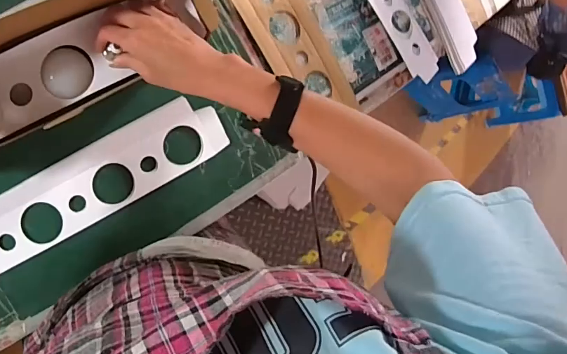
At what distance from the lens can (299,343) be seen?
0.208m

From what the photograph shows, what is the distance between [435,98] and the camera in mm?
1620

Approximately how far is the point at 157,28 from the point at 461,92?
1677 mm

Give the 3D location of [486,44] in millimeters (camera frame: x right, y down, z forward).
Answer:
(707, -413, 1293)

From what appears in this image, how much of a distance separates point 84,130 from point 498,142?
2.313 metres

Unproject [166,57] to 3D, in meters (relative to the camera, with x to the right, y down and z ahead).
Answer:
(-0.108, -0.114, 0.387)

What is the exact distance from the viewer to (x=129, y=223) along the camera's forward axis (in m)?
0.573

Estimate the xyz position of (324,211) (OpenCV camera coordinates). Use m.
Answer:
(0.158, 0.128, 1.636)

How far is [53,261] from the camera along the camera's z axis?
0.531 meters

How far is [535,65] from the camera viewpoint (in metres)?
1.703

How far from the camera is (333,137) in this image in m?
0.378

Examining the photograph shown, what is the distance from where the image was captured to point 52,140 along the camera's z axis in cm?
51.9

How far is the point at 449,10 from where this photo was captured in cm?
87.4

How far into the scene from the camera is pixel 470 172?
212.2 centimetres
